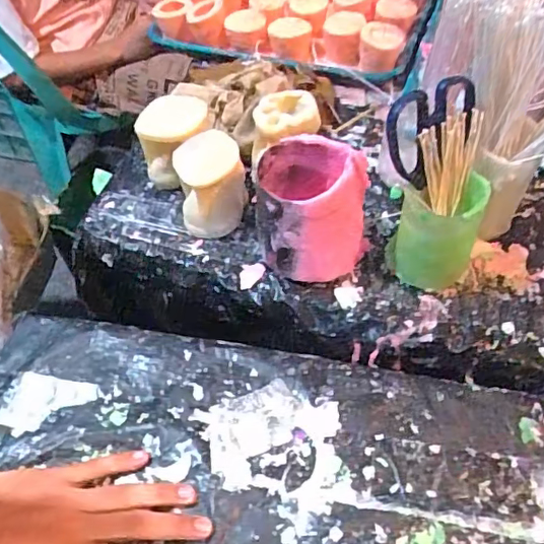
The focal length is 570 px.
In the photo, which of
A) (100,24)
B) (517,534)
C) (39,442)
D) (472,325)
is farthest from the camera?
(100,24)

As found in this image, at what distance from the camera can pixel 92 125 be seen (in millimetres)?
1128

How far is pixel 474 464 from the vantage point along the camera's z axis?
440 millimetres

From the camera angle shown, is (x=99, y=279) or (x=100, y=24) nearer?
(x=99, y=279)

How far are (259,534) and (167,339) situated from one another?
0.179 m

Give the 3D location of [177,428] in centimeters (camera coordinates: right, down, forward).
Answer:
(-7.6, 12.6, 45.7)

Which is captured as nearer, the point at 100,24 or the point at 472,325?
the point at 472,325

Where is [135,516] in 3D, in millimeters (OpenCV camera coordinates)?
(-98, 175, 409)

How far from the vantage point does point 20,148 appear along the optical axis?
1.507 meters

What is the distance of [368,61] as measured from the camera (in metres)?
0.689

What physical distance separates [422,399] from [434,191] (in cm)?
17.3

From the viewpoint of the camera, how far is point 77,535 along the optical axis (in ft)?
1.300

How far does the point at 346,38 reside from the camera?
0.730 meters

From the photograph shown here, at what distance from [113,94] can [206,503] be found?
2.967ft

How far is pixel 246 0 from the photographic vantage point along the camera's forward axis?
0.738 meters

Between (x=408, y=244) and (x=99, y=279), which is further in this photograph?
(x=99, y=279)

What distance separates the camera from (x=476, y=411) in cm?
46.4

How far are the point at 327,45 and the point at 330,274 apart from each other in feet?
1.181

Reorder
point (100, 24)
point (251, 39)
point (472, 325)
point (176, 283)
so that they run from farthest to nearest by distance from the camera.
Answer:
point (100, 24) → point (251, 39) → point (176, 283) → point (472, 325)

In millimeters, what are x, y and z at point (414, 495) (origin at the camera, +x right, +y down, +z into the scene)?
(107, 168, 426)

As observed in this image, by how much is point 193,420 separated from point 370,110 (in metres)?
0.427

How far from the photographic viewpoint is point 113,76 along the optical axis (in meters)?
1.090

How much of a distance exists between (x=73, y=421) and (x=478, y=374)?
1.134ft
